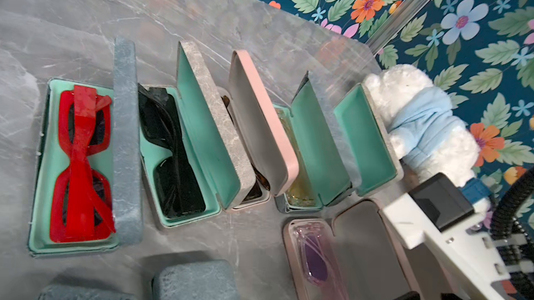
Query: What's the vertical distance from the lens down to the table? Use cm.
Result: Approx. 25.5 centimetres.
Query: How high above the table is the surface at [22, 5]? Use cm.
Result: Approx. 0.0 centimetres.
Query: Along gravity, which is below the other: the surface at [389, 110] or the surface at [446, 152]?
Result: The surface at [389, 110].
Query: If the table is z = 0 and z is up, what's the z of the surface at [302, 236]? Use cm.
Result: Approx. 1.6 centimetres.
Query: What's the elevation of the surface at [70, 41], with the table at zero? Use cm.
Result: Approx. 0.0 centimetres.
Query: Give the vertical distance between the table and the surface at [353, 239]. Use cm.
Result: Approx. 4.0 centimetres.
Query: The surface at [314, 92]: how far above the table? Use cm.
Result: Approx. 8.0 centimetres.
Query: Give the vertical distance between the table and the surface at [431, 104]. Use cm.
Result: Approx. 10.7 centimetres.
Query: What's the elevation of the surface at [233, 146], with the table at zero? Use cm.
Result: Approx. 8.3 centimetres.
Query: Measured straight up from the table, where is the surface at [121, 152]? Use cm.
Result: Approx. 8.1 centimetres.
